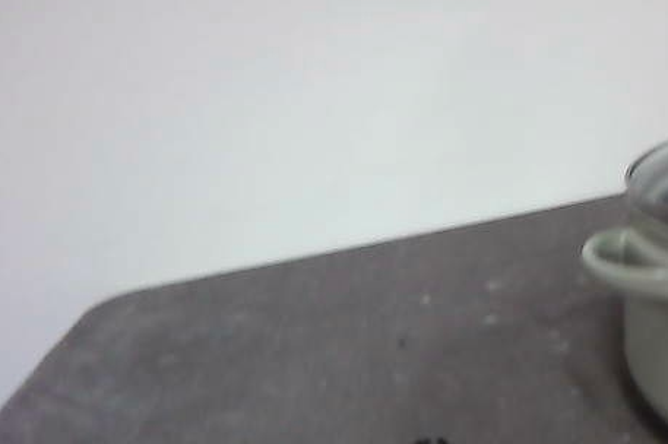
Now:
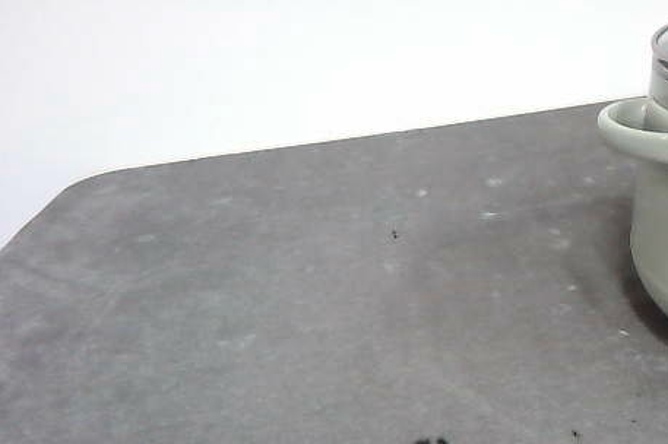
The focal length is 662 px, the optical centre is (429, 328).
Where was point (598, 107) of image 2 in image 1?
[587, 205]
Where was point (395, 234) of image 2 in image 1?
[403, 343]
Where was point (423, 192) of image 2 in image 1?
[427, 298]
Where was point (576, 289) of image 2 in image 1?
[578, 394]
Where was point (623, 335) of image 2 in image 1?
[625, 440]
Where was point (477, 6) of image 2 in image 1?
[467, 122]
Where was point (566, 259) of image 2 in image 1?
[566, 362]
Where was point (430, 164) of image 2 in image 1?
[432, 270]
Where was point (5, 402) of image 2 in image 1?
out of view
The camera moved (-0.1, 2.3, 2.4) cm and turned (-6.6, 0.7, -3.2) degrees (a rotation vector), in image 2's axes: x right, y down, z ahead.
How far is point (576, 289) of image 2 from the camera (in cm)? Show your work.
Match in image 1: (578, 394)
Lens distortion: small
Corrected for the turn = (578, 394) rotated by (6.6, -0.7, 3.2) degrees = (567, 325)
Disparity in y = 325 − 289 = 36 px
Pixels from centre = 325 − 328 = -3 px
Depth = (focal length × move down − pixels from centre × move ahead) ÷ disparity = (662 × 2.3 − (-3) × 2.4) ÷ 36 = (1522.6 − (-7.2)) ÷ 36 = 1529.8 ÷ 36 = 42.5 cm
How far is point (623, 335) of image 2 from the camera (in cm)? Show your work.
Match in image 1: (625, 440)
Lens distortion: small
Corrected for the turn = (625, 440) rotated by (6.6, -0.7, 3.2) degrees = (609, 373)
Disparity in y = 373 − 335 = 38 px
Pixels from centre = 373 − 328 = 45 px
Depth = (focal length × move down − pixels from centre × move ahead) ÷ disparity = (662 × 2.3 − 45 × 2.4) ÷ 38 = (1522.6 − 108) ÷ 38 = 1414.6 ÷ 38 = 37.2 cm
